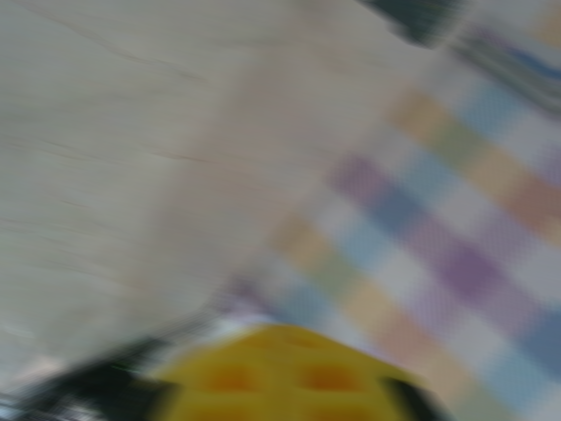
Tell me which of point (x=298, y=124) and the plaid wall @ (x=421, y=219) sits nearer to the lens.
point (x=298, y=124)
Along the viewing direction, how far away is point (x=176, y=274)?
37.5 cm
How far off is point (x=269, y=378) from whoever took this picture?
6.4 cm
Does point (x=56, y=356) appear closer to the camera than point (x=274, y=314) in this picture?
yes
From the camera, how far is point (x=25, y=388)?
29.7 cm
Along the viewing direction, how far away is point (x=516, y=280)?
61.8 cm
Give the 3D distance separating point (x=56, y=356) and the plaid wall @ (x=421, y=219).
61.4 cm
